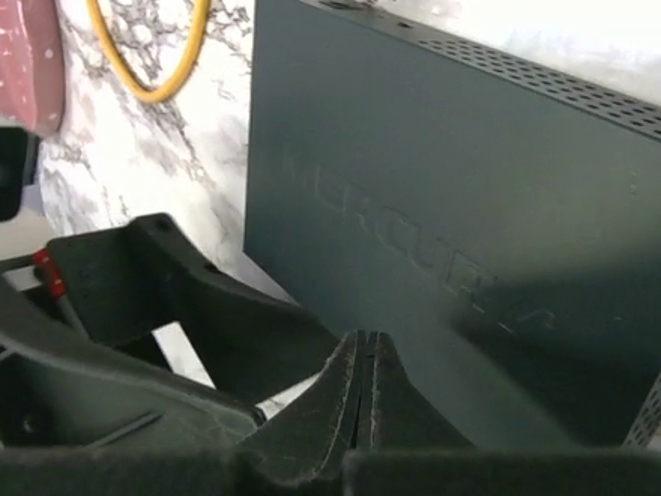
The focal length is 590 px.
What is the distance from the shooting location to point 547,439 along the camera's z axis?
13.5cm

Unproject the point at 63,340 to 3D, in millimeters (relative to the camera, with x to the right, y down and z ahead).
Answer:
(-85, 30, 197)

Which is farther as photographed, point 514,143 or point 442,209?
point 442,209

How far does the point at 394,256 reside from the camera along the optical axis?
0.166 m

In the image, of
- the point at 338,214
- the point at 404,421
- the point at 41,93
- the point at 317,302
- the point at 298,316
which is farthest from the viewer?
the point at 41,93

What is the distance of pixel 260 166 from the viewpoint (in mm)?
215

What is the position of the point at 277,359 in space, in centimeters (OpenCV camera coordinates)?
(-2.2, 4.8, 25.4)

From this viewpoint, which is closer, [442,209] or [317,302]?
[442,209]

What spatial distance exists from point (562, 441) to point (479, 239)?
5.1cm

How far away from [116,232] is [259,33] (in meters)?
0.124

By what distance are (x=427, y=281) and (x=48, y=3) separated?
40.8cm

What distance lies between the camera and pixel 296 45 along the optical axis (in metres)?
0.181

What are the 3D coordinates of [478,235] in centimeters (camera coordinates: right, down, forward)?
(3.5, -0.3, 13.8)

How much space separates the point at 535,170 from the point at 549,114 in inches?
0.47

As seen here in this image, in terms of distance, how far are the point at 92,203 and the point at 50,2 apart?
0.484 feet

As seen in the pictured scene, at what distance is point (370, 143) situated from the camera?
0.164 m

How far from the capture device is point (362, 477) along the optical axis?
0.122ft

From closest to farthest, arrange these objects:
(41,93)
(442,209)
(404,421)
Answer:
(404,421)
(442,209)
(41,93)

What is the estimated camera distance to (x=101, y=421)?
0.195 metres

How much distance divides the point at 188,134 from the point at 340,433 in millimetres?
260

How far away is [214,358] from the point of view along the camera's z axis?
26.7 cm

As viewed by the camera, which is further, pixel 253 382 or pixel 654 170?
pixel 253 382

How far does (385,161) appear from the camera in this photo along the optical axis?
160 mm
